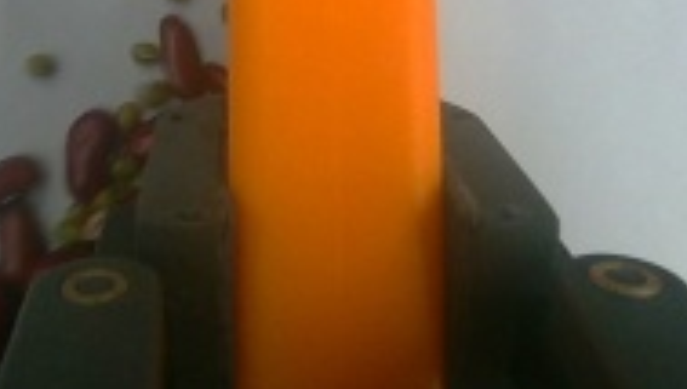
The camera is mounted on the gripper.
Q1. Tell me the distance from the camera to the surface at (336, 67).
[A] 14.4 cm
[B] 3.9 cm
[C] 2.0 cm
[D] 7.5 cm
A1. D

Q2. Tell me the distance from the camera to the surface at (616, 212).
[A] 19.4 cm
[B] 10.1 cm
A2. A

Q3. Tell me the distance from the camera to the surface at (252, 165).
[A] 7.5 cm
[B] 3.4 cm
A3. A

Q4. Tell me the distance from the camera to the surface at (572, 179).
[A] 18.7 cm
[B] 11.8 cm
A4. A

